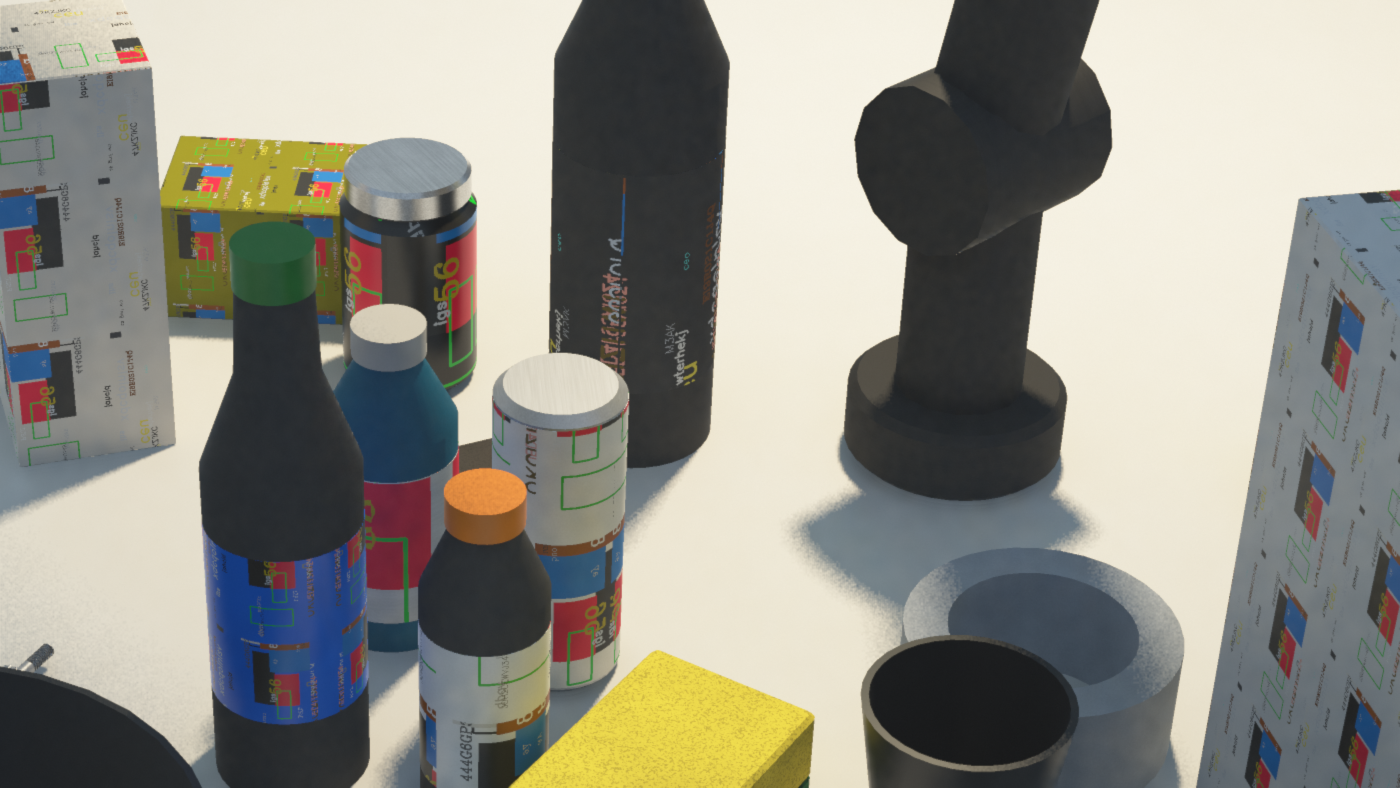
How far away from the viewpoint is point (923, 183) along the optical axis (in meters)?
1.240

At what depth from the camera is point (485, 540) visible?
1046mm

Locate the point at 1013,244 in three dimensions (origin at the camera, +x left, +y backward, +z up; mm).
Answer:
(-136, -1262, 65)

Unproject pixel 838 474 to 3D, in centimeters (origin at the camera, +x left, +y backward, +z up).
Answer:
(-6.3, -132.3, -3.7)

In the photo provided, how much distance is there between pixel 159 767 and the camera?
42.12 inches

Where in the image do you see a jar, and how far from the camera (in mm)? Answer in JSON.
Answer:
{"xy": [413, 245], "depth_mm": 1310}

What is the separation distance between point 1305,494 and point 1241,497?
1.250ft

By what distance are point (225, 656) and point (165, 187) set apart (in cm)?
37.6

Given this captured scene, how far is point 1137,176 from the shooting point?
158.1cm

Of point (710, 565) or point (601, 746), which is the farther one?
point (710, 565)

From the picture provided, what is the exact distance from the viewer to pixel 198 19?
1697 mm

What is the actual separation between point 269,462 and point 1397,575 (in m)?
0.397

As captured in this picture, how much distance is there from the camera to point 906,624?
3.768 ft

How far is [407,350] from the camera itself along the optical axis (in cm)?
113.7

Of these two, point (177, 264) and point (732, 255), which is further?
point (732, 255)

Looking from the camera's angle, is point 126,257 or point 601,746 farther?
point 126,257

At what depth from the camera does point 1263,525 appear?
3.210 ft

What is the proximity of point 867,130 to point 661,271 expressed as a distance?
108 millimetres
